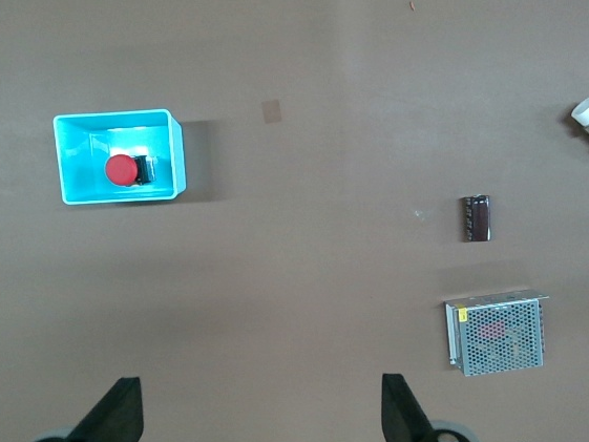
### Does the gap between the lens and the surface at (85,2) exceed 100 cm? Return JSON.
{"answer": false}

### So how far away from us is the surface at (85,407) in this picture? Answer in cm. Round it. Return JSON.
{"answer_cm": 61}

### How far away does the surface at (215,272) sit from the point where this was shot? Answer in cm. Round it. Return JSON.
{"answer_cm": 58}

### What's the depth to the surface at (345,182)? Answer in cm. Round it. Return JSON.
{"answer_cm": 57}

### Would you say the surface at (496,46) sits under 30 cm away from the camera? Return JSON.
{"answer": false}

